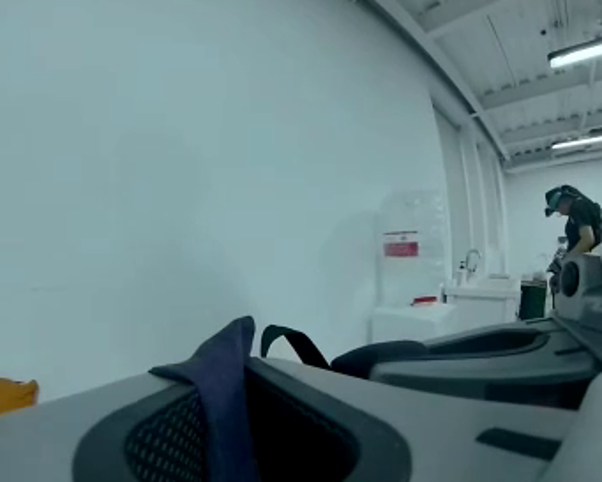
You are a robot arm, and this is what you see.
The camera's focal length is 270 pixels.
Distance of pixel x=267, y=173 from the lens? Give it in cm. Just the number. 85.4
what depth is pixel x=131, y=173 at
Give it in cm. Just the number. 54.8
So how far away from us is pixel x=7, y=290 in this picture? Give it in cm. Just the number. 33.4
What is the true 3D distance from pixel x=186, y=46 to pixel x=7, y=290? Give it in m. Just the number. 0.852
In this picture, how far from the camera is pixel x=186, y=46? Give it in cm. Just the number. 67.0
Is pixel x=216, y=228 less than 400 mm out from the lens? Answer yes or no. No.
